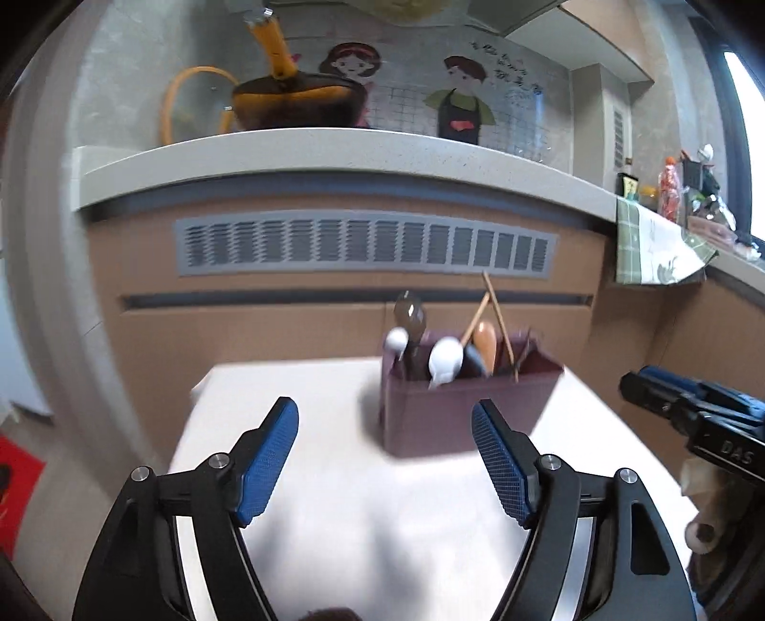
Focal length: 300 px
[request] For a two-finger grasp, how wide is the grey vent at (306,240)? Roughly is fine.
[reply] Approx. 3 inches.
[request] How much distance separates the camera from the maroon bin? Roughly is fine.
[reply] Approx. 10 inches.
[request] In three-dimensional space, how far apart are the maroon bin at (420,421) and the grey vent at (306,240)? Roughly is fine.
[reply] Approx. 10 inches.
